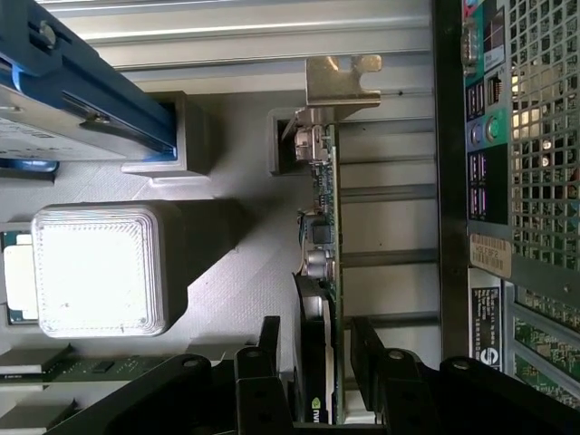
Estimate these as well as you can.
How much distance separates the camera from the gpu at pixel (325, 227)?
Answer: 137 millimeters
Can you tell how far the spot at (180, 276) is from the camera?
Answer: 82 millimeters
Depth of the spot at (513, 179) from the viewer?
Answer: 155 millimeters
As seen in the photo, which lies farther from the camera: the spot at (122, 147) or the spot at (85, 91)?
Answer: the spot at (122, 147)
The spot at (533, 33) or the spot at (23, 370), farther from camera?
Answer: the spot at (23, 370)
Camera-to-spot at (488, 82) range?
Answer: 169 millimeters
